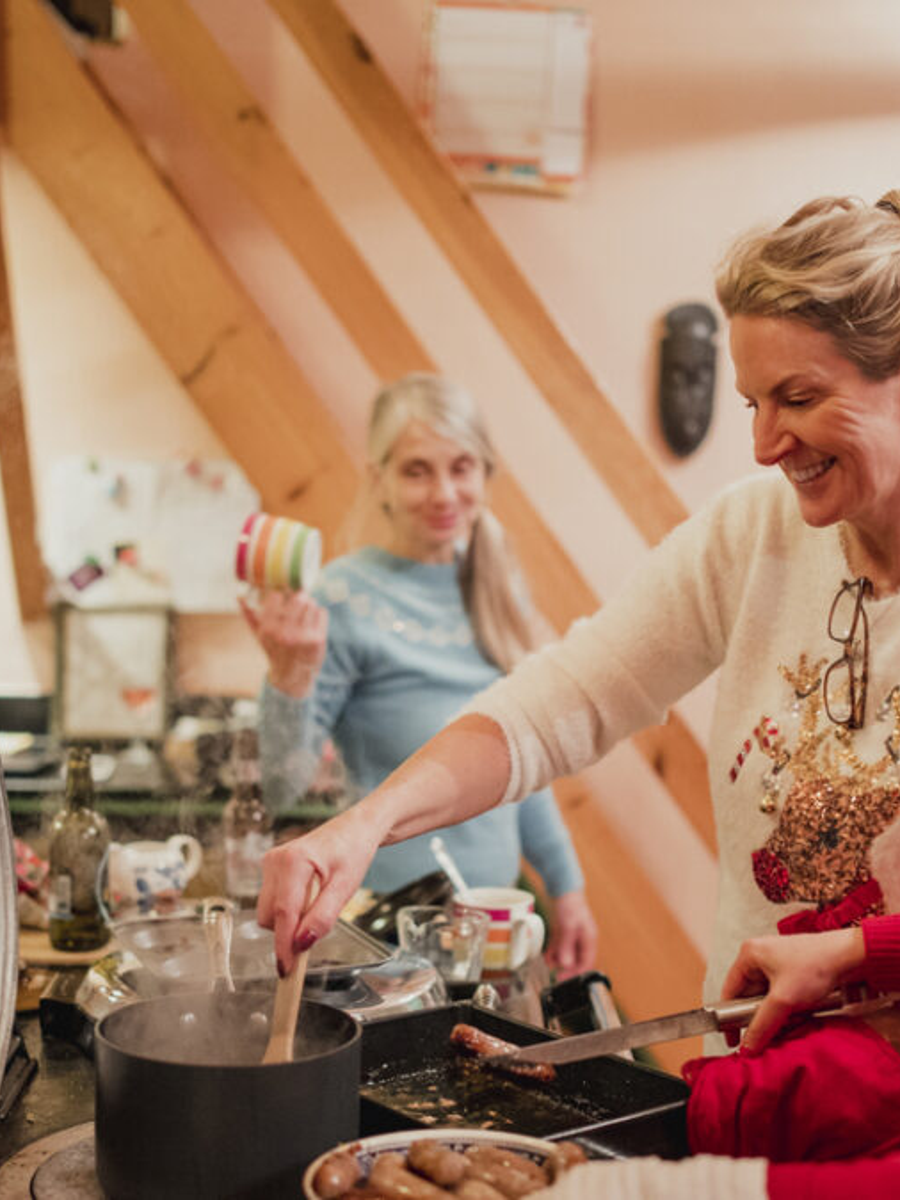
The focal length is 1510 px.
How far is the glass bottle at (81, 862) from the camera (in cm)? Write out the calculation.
Edges: (79, 747), (77, 952)
True size ≈ 28.6 cm
Apparent size = √((79 - 77)² + (952 - 747)²) = 205 px
Depth = focal length × true size / apparent size = 1510 × 28.6 / 205 = 210.7 cm
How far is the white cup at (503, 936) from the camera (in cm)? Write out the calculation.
Edges: (455, 902), (535, 902)
True size ≈ 10.7 cm
Apparent size = 535 - 455 = 80 px
Depth = focal length × true size / apparent size = 1510 × 10.7 / 80 = 202.0 cm
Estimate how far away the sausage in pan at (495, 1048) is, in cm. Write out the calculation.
Edges: (449, 1033), (552, 1079)
True size ≈ 10.2 cm
Apparent size = √((552 - 449)² + (1079 - 1033)²) = 113 px
Depth = focal length × true size / apparent size = 1510 × 10.2 / 113 = 136.3 cm
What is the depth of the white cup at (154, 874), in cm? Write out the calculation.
Edges: (107, 864), (201, 864)
True size ≈ 13.2 cm
Apparent size = 201 - 107 = 94 px
Depth = focal length × true size / apparent size = 1510 × 13.2 / 94 = 212.0 cm
